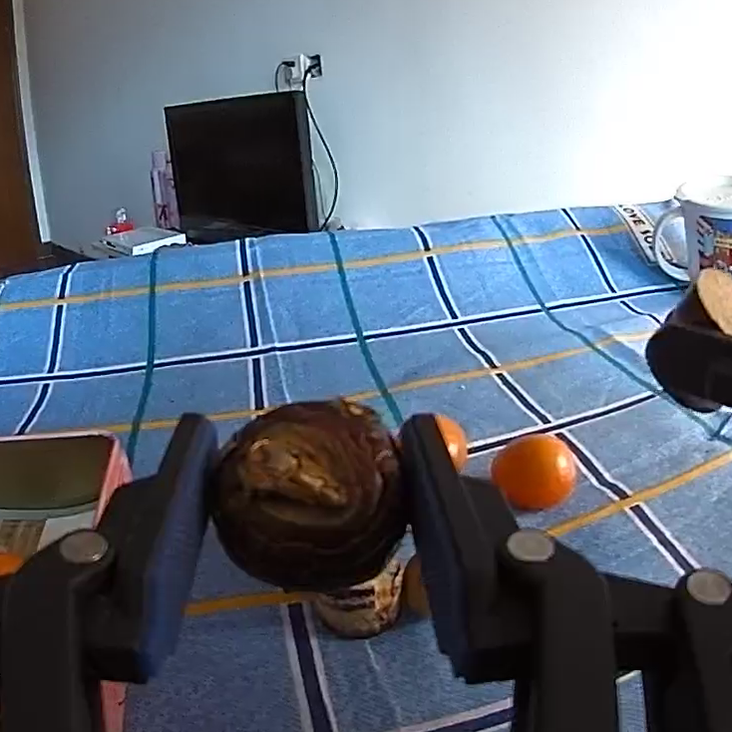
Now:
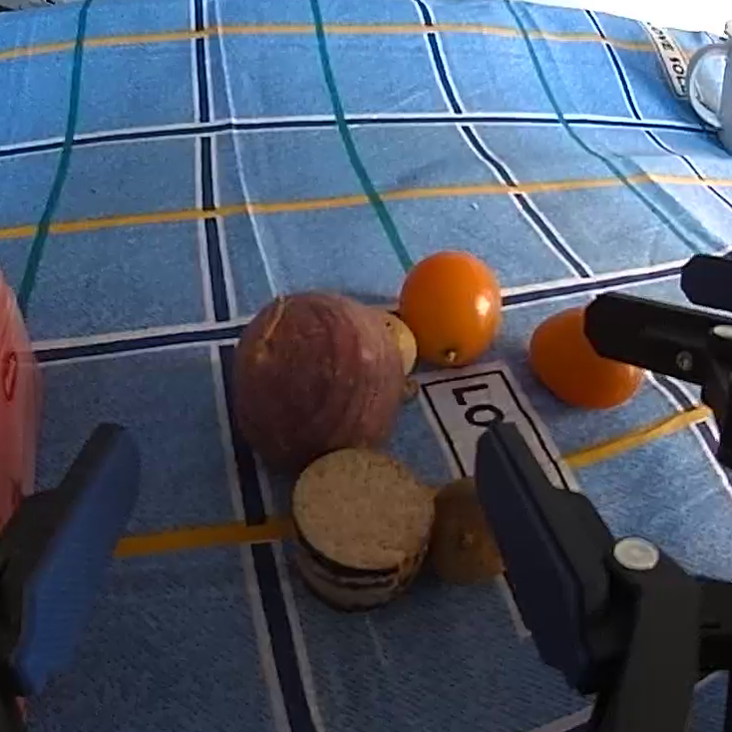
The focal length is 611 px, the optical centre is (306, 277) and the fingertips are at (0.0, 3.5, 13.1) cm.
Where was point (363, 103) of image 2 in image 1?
[377, 321]
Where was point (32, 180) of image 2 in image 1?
[123, 393]
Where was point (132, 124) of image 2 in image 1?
[197, 351]
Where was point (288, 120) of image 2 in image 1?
[319, 341]
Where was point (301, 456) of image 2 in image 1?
[316, 538]
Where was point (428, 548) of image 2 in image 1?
[402, 589]
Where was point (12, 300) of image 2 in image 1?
[125, 461]
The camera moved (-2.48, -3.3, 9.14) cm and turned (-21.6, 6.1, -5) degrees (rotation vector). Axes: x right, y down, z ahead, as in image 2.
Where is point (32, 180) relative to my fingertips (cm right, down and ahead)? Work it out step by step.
Same point in image 1: (123, 393)
Lens distortion: too large to triangulate
Depth by eye ≈ 29.2 cm
Right of the camera ≈ -14.2 cm
Down from the camera ≈ -5.1 cm
Offset = (right, down, depth) - fingertips = (-14.2, -5.1, 29.2) - (0.0, 3.5, 13.1) = (-14.2, -8.6, 16.1) cm
Would the fingertips close on that exact spot? no
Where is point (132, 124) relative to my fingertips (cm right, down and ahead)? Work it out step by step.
Same point in image 1: (197, 351)
Lens distortion: too large to triangulate
Depth by eye ≈ 32.6 cm
Right of the camera ≈ -9.8 cm
Down from the camera ≈ -8.6 cm
Offset = (right, down, depth) - fingertips = (-9.8, -8.6, 32.6) - (0.0, 3.5, 13.1) = (-9.8, -12.1, 19.5) cm
Would the fingertips close on that exact spot? no
